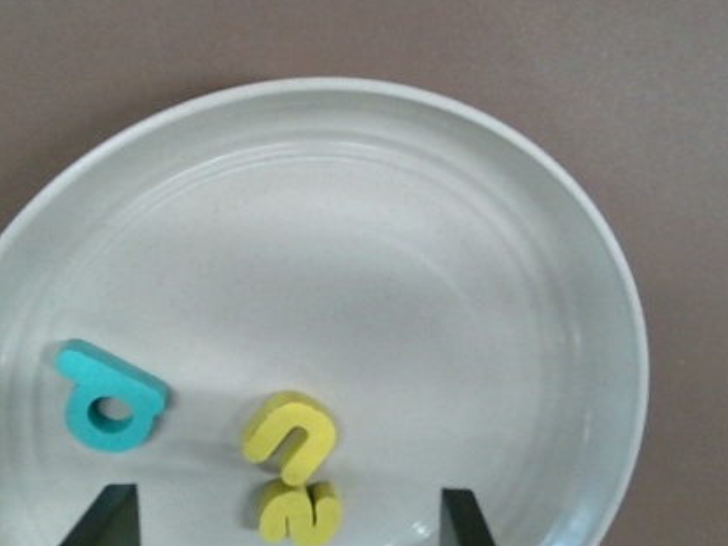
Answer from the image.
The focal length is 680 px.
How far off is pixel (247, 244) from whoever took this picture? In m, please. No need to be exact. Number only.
0.19
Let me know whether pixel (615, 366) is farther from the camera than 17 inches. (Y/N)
N
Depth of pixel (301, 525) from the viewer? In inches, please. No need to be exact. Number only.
8
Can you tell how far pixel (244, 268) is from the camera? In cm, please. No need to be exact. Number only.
19
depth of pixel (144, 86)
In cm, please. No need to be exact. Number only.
17
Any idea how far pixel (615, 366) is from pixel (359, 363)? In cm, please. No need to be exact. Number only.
8
